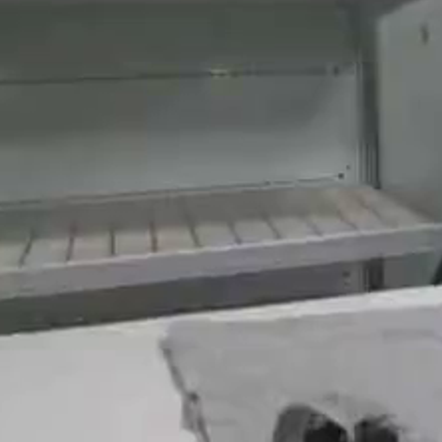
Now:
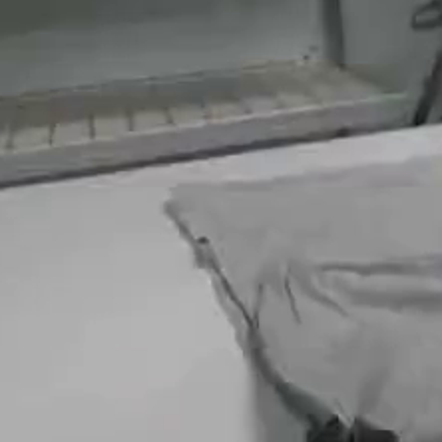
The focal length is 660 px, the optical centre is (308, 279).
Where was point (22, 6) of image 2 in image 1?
[55, 114]
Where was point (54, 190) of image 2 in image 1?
[52, 342]
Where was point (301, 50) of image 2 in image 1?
[337, 168]
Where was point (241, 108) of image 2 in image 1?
[272, 229]
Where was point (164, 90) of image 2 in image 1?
[192, 203]
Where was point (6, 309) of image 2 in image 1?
out of view
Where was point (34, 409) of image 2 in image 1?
out of view
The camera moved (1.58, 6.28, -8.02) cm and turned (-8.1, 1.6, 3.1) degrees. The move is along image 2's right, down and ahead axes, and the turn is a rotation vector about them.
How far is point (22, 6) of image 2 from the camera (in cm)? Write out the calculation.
Same point in image 1: (55, 114)
Lens distortion: small
Corrected for the turn = (55, 114) rotated by (8.1, -1.6, -3.1) degrees = (10, 24)
Parallax in y = 24 - 6 = 18 px
Pixels from centre = 24 - 279 = -255 px
Depth = (focal length · move down - pixels from centre · move ahead) / parallax = (660 · 6.28 - (-255) · (-8.02)) / 18 = (4144.8 - 2045.1) / 18 = 2099.7 / 18 = 116.6 cm
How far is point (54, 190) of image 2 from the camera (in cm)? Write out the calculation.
Same point in image 1: (52, 342)
Lens distortion: small
Corrected for the turn = (52, 342) rotated by (8.1, -1.6, -3.1) degrees = (33, 263)
Parallax in y = 263 - 190 = 73 px
Pixels from centre = 263 - 279 = -16 px
Depth = (focal length · move down - pixels from centre · move ahead) / parallax = (660 · 6.28 - (-16) · (-8.02)) / 73 = (4144.8 - 128.32) / 73 = 4016.48 / 73 = 55.0 cm
